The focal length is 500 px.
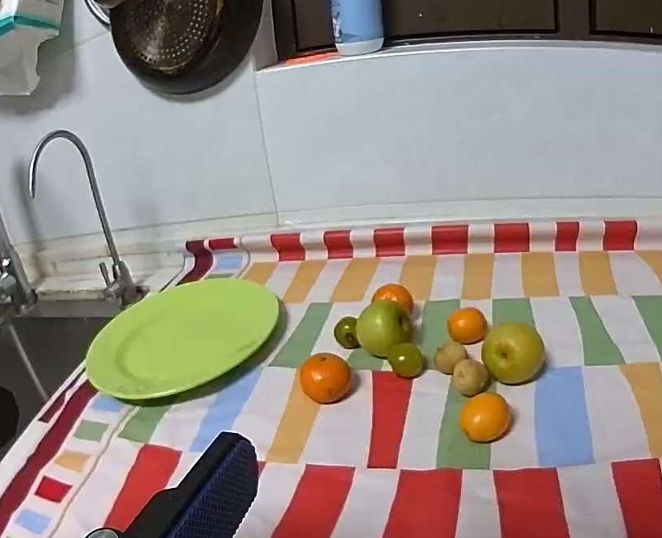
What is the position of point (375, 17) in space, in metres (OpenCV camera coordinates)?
(0.038, -0.298, 0.539)

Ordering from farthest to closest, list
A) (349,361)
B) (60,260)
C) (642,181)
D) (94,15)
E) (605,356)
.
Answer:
(60,260), (94,15), (642,181), (349,361), (605,356)

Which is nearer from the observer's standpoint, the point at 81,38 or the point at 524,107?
the point at 524,107

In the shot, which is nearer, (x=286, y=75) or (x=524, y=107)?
(x=524, y=107)

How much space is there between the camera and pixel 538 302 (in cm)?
46.9

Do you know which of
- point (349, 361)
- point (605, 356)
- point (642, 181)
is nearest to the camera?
point (605, 356)

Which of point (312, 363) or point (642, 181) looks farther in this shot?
point (642, 181)

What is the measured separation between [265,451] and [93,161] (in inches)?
22.42

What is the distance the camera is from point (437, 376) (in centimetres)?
39.7

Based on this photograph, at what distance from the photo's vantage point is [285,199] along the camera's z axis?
0.656 meters

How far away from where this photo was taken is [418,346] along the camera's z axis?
17.42 inches

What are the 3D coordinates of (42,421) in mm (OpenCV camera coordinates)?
(-312, 147, 440)

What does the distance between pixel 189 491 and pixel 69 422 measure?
0.428 metres

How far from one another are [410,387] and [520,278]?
0.685ft

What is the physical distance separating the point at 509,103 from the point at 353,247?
25.9 cm

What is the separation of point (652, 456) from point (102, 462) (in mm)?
427

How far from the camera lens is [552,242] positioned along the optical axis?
554mm

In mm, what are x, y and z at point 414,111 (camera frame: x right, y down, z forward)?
(92, -185, 559)

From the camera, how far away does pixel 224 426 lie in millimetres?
389

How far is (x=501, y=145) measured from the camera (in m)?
0.547

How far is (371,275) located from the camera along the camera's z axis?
1.914 ft

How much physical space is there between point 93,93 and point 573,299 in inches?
27.92

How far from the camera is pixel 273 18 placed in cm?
61.2
